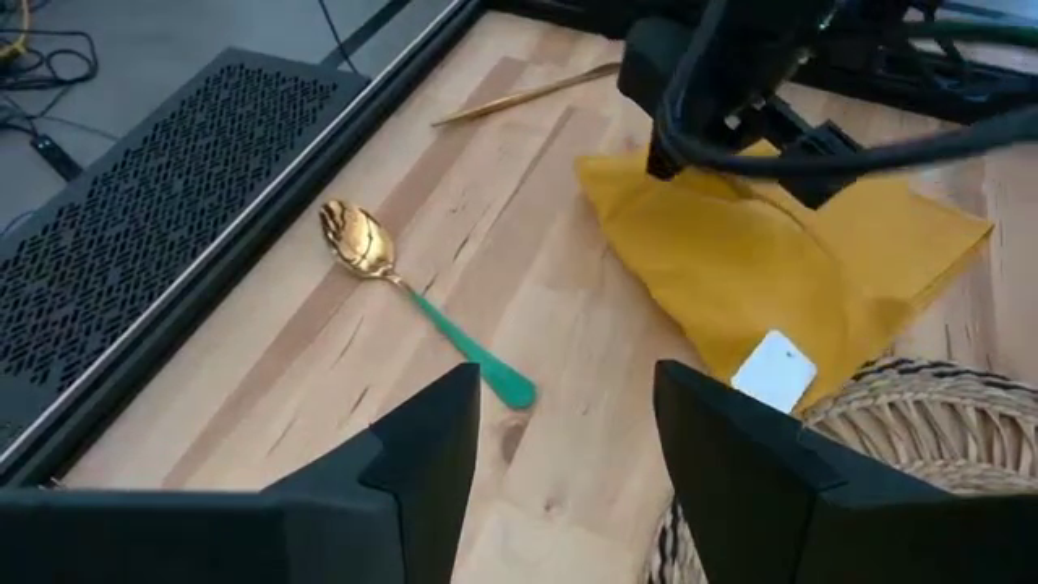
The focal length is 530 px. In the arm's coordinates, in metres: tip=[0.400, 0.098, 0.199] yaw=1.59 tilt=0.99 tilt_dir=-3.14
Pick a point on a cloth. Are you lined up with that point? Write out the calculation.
Cloth: at (754, 265)
Spot straight below the gripper: (536, 567)
Offset right in the picture ≈ 0.157 m
Offset up in the picture ≈ 0.189 m
Picture right, in the arm's axes = (cos(yaw), sin(yaw)) = (cos(1.59), sin(1.59)) = (-0.019, 1.000)
Picture up, in the arm's axes = (-sin(yaw), cos(yaw)) = (-1.000, -0.019)
Move = offset right × picture right + offset up × picture up = 0.157 × (-0.019, 1.000) + 0.189 × (-1.000, -0.019) = (-0.192, 0.153) m
New position = tip + move = (0.400, 0.098) + (-0.192, 0.153) = (0.208, 0.251) m
Distance to move = √((-0.192)² + 0.153²) = 0.246 m
Lined up (within 0.02 m)? 0.246 ≥ 0.02, so no
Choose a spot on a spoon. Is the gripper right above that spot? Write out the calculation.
Spoon: at (359, 237)
Spot straight below the gripper: (536, 567)
Offset right in the picture ≈ -0.121 m
Offset up in the picture ≈ 0.201 m
Picture right, in the arm's axes = (cos(yaw), sin(yaw)) = (cos(1.59), sin(1.59)) = (-0.019, 1.000)
Picture up, in the arm's axes = (-sin(yaw), cos(yaw)) = (-1.000, -0.019)
Move = offset right × picture right + offset up × picture up = -0.121 × (-0.019, 1.000) + 0.201 × (-1.000, -0.019) = (-0.199, -0.125) m
New position = tip + move = (0.400, 0.098) + (-0.199, -0.125) = (0.201, -0.027) m
Distance to move = √((-0.199)² + (-0.125)²) = 0.235 m
Lined up (within 0.02 m)? 0.235 ≥ 0.02, so no
